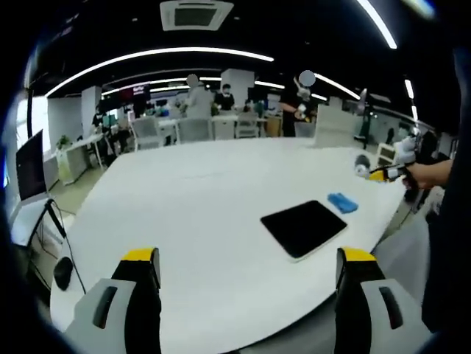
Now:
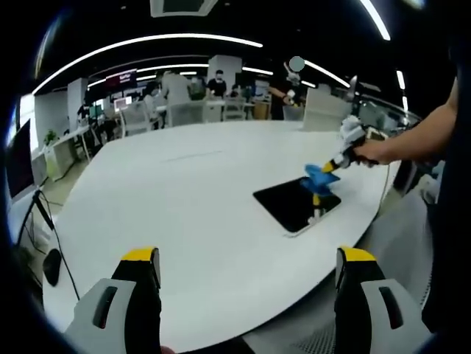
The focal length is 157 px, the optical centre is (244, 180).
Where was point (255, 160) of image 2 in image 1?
[265, 182]
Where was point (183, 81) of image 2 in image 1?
[196, 96]
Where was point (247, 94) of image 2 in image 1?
[260, 109]
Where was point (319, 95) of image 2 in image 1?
[330, 112]
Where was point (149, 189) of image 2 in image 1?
[160, 209]
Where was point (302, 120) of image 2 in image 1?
[313, 136]
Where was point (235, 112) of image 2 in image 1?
[247, 127]
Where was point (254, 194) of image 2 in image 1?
[261, 219]
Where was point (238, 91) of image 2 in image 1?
[250, 105]
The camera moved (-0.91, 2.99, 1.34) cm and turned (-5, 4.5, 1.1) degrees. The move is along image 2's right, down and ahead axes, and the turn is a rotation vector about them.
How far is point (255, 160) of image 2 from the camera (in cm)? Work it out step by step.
In image 1: (265, 182)
Lens distortion: small
With the camera's turn undone = (265, 182) rotated by (5, -4.5, -1.1) degrees = (252, 168)
Disparity in y = 168 - 160 = 8 px, too small to triangulate
Depth by eye ≈ 60.8 cm
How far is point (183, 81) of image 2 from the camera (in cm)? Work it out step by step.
In image 1: (196, 96)
Lens distortion: too large to triangulate
Depth by eye ≈ 193.0 cm
